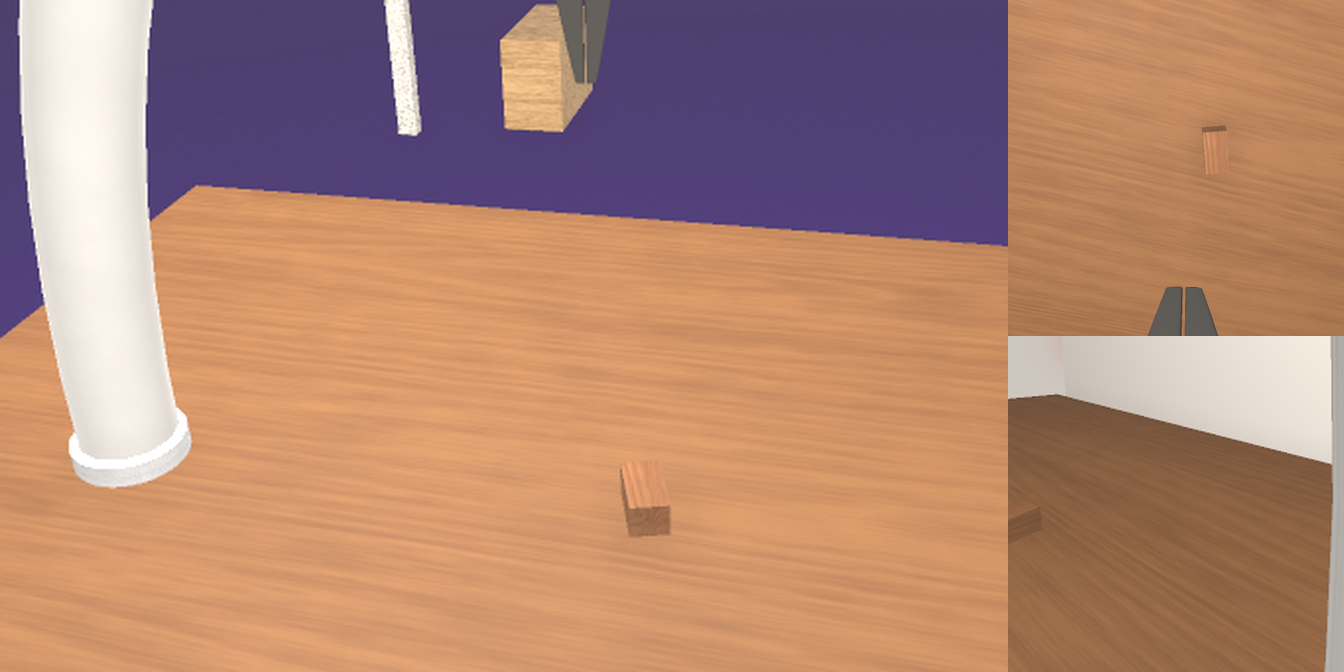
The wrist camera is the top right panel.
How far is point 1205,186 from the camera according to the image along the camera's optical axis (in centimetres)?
42.7

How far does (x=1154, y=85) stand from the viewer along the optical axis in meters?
0.38

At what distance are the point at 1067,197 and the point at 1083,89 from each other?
14.3cm

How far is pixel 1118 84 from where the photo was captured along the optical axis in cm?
38.4

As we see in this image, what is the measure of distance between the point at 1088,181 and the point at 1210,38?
8.97 inches

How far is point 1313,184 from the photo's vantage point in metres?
0.42

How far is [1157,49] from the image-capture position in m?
0.37

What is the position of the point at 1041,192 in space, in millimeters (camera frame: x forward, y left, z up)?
(438, 175, -32)

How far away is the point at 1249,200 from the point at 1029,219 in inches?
11.66

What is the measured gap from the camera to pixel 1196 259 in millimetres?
468

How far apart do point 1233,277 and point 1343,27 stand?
0.35 metres

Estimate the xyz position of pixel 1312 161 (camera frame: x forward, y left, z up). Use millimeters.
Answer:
(410, -170, 7)

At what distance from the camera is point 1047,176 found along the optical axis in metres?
0.43

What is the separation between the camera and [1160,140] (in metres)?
0.41

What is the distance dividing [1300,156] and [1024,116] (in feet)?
1.11

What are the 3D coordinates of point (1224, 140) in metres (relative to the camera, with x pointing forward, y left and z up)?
(0.378, -0.056, 0.031)

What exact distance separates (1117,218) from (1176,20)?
25.6cm

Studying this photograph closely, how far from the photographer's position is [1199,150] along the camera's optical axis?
409 millimetres
